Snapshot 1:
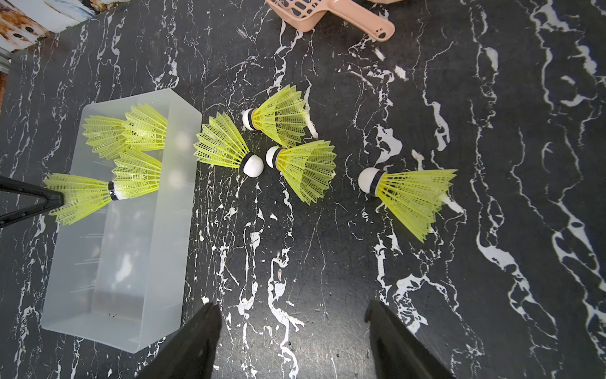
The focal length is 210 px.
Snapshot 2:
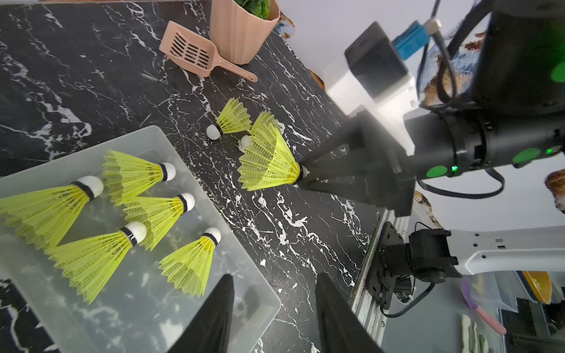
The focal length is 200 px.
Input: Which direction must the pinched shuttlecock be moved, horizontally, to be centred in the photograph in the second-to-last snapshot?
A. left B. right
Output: A.
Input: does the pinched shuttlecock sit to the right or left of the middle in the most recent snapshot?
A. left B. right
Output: A.
